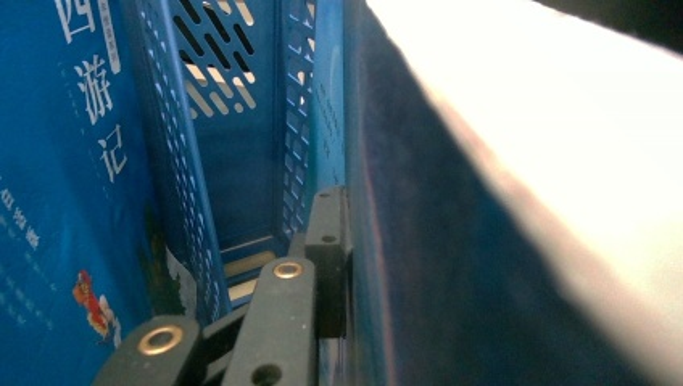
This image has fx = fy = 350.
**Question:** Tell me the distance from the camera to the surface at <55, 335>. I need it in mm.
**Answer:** The distance between the lens and the surface at <55, 335> is 88 mm.

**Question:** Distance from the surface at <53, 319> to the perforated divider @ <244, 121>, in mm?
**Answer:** The segment joining the perforated divider @ <244, 121> and the surface at <53, 319> has a length of 192 mm.

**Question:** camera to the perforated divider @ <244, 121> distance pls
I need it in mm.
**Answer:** In camera coordinates, the perforated divider @ <244, 121> has a depth of 260 mm.

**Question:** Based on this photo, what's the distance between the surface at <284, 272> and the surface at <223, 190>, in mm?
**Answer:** Between the surface at <284, 272> and the surface at <223, 190>, the distance is 222 mm.

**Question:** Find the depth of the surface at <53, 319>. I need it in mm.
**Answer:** From where the picture was taken, the surface at <53, 319> is about 89 mm away.

